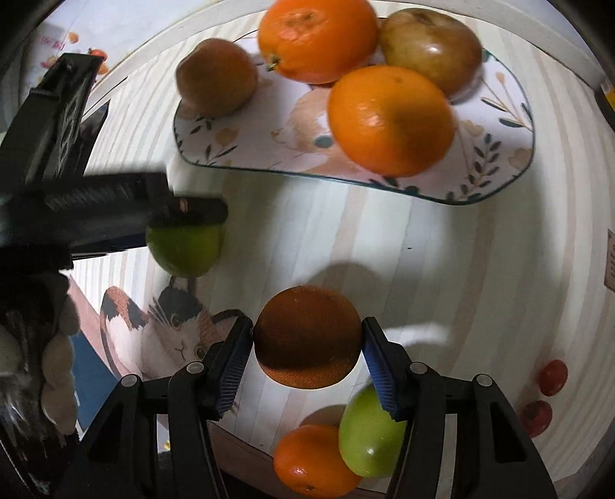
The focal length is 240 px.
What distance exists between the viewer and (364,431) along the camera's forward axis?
0.088m

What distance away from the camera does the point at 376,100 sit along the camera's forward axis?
0.079 metres

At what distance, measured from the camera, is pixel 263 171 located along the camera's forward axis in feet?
0.421

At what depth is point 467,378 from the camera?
0.112m

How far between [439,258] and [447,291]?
0.020 meters

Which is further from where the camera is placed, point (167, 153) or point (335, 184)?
point (167, 153)

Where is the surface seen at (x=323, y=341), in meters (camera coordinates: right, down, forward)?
(0.007, 0.034, 0.097)

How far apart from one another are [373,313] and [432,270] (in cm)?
4.3

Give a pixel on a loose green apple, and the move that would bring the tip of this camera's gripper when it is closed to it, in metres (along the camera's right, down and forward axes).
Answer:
(369,433), offset (0.028, 0.043, -0.043)

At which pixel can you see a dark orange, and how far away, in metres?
(308, 337), 0.097 metres

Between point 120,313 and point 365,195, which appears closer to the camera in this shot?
point 365,195

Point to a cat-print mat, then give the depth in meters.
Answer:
(168, 330), 0.192 meters

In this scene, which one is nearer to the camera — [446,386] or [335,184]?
[446,386]

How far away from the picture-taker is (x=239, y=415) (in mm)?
166

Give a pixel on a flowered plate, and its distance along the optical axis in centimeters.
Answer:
(261, 146), 15.0 centimeters

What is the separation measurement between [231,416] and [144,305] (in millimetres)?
143

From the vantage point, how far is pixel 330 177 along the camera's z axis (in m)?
0.115

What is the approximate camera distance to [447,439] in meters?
0.112

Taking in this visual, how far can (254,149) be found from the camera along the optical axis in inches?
5.92

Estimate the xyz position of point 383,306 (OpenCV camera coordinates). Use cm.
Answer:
(4.5, 2.6, 13.2)

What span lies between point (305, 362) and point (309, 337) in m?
0.012
